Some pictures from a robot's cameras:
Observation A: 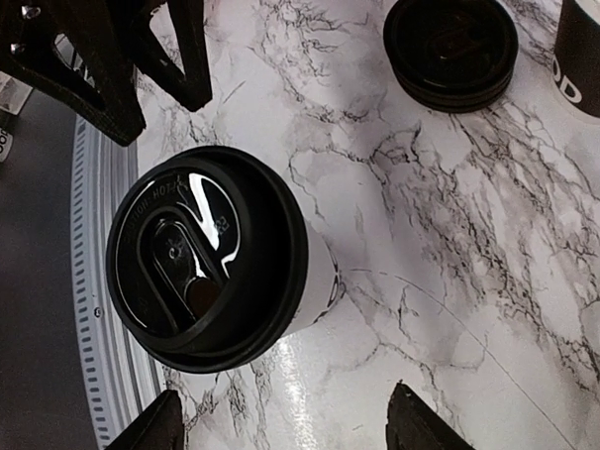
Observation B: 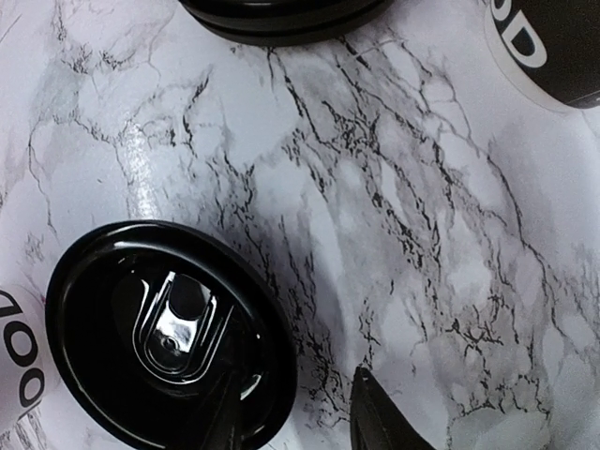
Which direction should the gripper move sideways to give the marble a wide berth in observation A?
left
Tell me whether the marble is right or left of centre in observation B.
right
